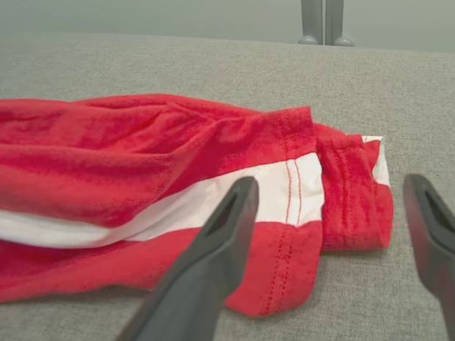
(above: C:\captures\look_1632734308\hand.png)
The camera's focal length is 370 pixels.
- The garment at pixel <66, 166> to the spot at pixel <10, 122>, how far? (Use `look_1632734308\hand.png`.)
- 4.5 cm
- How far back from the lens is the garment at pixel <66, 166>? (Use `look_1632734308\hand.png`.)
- It's 19.4 cm away.
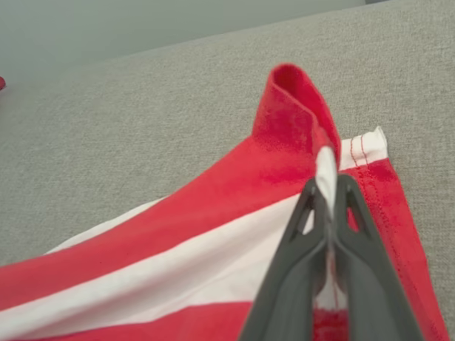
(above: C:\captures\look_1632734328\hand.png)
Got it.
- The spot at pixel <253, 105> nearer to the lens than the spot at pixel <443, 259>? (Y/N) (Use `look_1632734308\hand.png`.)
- N
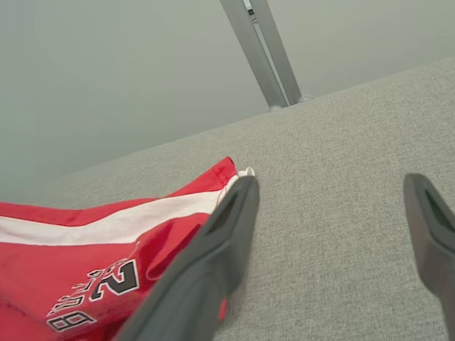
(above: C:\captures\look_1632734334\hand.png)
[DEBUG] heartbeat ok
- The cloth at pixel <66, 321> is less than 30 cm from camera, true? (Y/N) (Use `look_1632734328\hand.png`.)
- Y
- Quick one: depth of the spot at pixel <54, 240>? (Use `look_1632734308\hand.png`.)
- About 19.3 cm from the camera.
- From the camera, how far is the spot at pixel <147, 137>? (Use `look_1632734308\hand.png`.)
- Its depth is about 20.2 cm.
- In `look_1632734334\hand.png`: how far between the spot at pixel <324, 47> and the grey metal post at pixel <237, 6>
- Somewhere around 17.7 cm.
